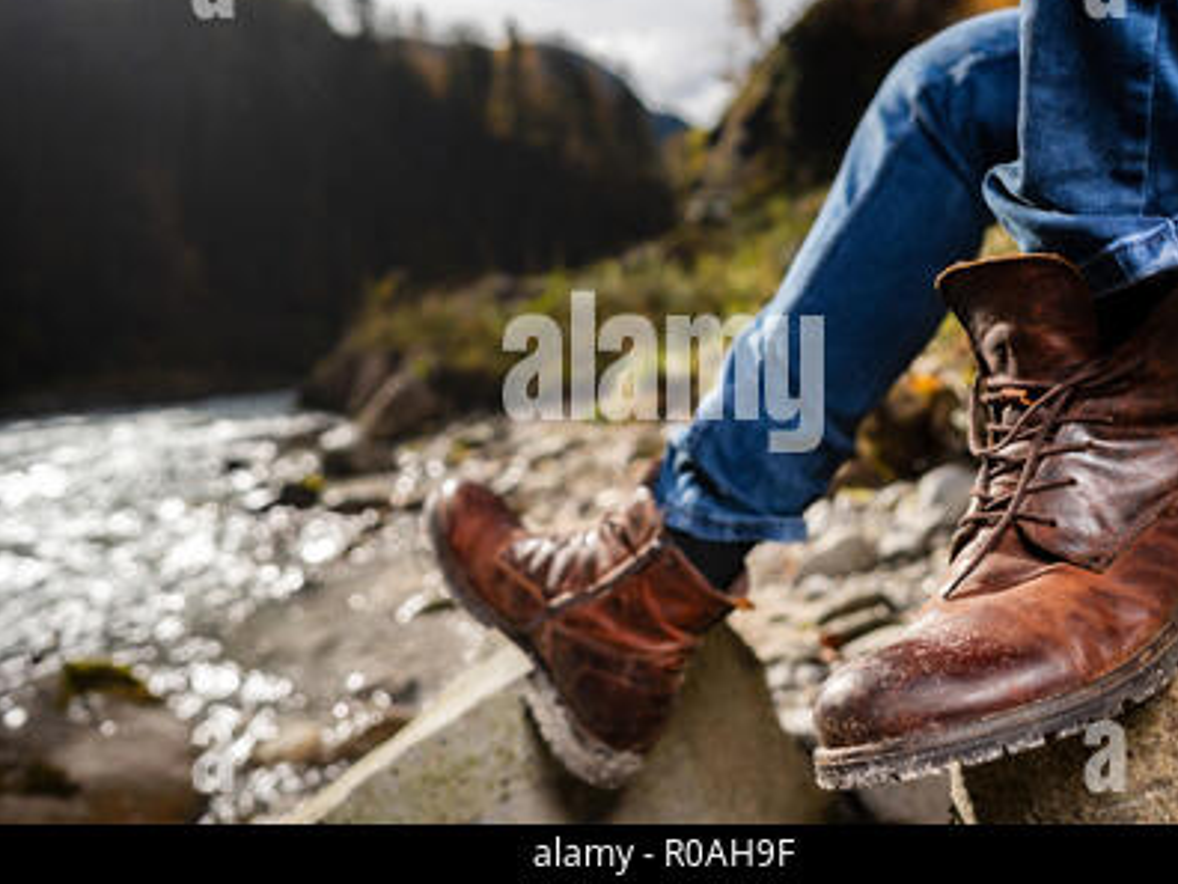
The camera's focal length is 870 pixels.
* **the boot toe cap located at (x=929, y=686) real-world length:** 12.1 centimeters
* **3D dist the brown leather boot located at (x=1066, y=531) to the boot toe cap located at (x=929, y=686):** 12.2 centimeters
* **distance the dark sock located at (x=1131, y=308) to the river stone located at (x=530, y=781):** 58.2 centimeters
